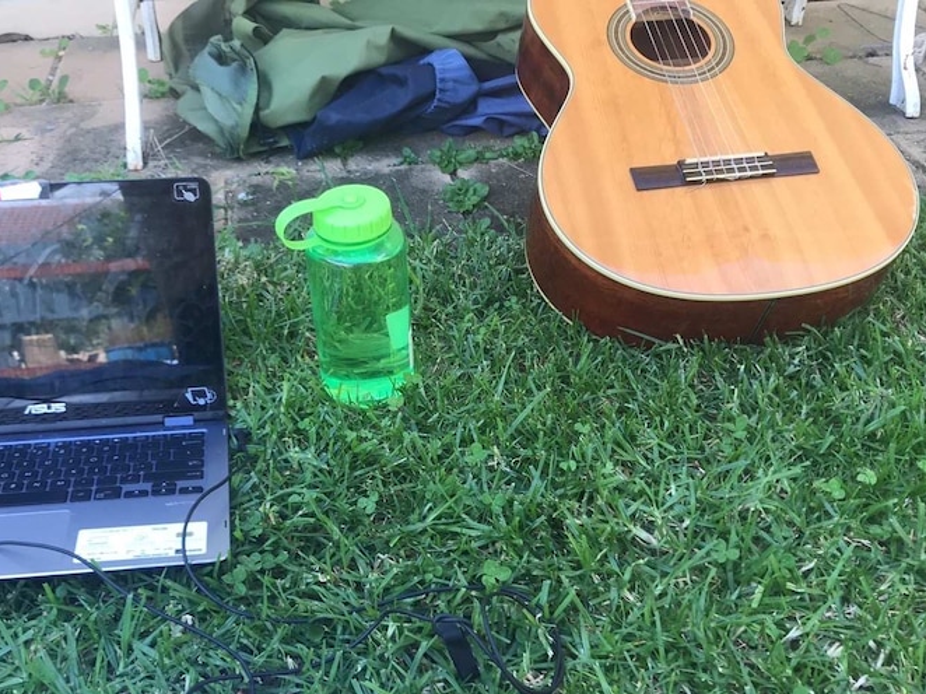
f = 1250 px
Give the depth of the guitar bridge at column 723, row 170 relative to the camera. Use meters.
approx. 1.155 meters
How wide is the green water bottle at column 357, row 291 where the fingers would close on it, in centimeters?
approx. 9.0 centimeters
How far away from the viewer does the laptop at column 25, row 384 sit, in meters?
approx. 1.033 meters
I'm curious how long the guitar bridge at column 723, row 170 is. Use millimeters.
approx. 168 millimeters
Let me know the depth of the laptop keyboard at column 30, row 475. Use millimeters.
approx. 1003 millimeters
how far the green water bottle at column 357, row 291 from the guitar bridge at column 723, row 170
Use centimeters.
approx. 35.6 centimeters
